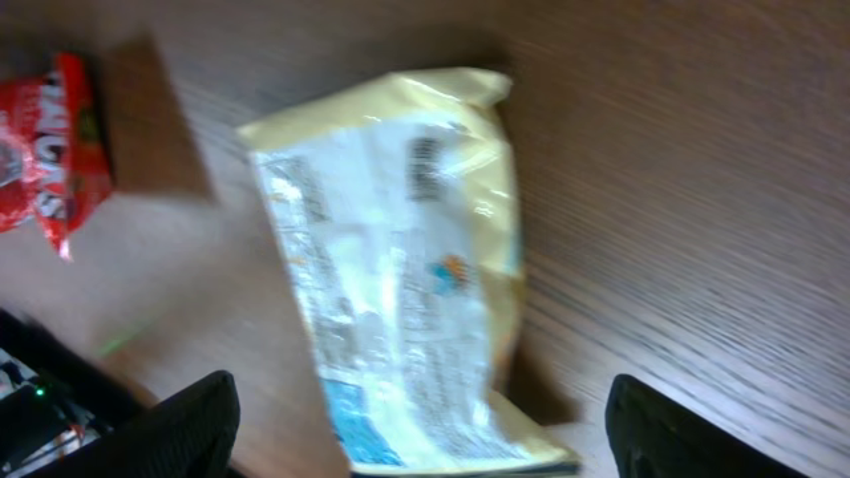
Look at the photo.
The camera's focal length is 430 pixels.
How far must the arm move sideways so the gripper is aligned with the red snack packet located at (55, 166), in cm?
21.3 cm left to line up with the red snack packet located at (55, 166).
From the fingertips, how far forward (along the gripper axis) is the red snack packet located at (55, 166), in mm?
168 mm.
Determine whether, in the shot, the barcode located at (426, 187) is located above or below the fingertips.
In the shot, the barcode located at (426, 187) is above the fingertips.
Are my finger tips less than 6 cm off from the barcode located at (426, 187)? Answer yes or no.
no
